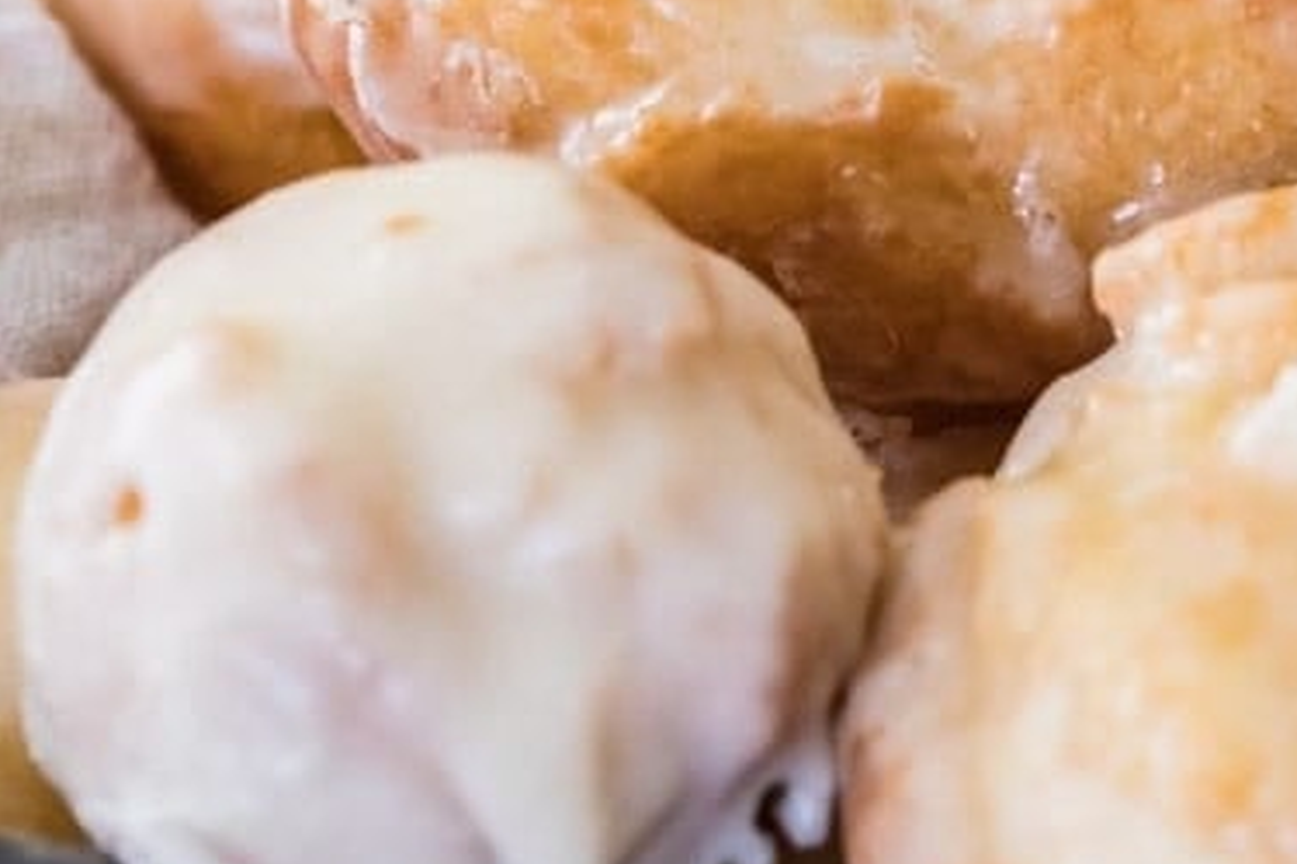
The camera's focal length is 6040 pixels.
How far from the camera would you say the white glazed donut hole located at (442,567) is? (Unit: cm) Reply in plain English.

The depth of the white glazed donut hole located at (442,567) is 30.0 cm.

